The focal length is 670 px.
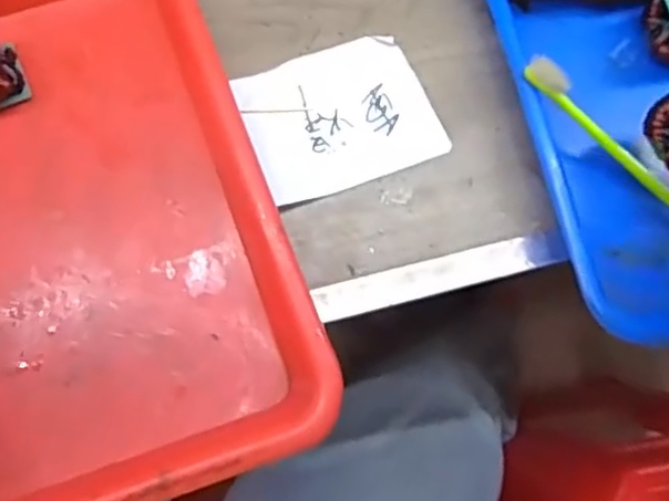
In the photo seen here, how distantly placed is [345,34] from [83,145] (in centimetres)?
19.3

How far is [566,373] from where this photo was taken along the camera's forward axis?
3.863 feet

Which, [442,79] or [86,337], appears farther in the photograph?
[442,79]

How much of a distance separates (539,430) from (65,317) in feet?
2.82

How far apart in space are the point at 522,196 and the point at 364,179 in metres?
0.10

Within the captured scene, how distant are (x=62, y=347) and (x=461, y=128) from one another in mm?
283

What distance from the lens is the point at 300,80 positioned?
439 millimetres

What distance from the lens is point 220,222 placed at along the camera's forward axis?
0.41 m

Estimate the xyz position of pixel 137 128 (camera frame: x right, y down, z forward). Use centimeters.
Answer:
(-13.0, -8.0, 42.3)

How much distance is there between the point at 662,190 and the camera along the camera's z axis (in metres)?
0.42

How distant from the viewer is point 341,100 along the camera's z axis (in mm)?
438

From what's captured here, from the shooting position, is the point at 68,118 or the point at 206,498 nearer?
the point at 68,118

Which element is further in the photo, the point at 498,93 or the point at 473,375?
the point at 473,375

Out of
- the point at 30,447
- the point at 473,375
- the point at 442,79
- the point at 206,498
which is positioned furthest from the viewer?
the point at 473,375

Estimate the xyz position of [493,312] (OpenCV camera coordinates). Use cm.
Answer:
(15.8, 5.9, 74.1)

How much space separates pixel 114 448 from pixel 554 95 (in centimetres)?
32.9

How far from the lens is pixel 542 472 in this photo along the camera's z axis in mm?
1022

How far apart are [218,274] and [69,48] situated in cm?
19.0

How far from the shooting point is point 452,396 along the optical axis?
0.72m

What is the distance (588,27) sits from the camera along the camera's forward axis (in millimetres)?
480

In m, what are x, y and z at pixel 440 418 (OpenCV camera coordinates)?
(0.097, 0.159, 0.709)

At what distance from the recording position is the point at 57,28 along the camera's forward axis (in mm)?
424

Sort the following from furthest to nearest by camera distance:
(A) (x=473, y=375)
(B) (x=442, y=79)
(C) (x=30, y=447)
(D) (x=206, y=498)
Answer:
(A) (x=473, y=375)
(D) (x=206, y=498)
(B) (x=442, y=79)
(C) (x=30, y=447)
